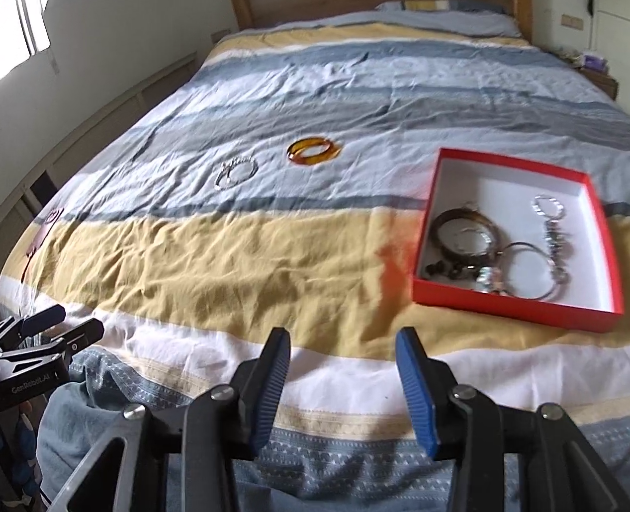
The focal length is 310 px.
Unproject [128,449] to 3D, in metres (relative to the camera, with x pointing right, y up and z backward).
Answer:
(-0.047, -0.046, -0.052)

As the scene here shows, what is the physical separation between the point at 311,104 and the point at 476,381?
1.996 feet

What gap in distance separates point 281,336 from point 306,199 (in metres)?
0.291

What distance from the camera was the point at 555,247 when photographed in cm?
24.8

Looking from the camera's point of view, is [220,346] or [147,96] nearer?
[220,346]

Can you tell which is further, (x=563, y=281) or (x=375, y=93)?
(x=375, y=93)

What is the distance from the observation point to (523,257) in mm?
257

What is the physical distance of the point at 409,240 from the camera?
0.993ft

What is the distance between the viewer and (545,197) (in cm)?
29.5

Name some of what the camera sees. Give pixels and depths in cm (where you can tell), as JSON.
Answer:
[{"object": "silver chain bracelet", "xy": [235, 173]}, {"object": "red box", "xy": [506, 302], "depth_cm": 20.8}, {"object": "amber bangle", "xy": [315, 151]}, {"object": "nightstand", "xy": [605, 84]}]

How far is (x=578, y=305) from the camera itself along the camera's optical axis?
207 millimetres

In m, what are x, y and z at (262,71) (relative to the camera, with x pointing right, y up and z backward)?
(-0.211, 0.683, -0.982)

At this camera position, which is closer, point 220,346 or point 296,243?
point 220,346

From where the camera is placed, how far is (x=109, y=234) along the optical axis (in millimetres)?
448

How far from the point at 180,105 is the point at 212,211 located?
744 millimetres

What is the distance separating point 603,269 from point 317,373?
299 mm

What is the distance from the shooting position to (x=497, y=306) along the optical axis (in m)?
0.215

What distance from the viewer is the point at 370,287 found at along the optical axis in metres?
0.275
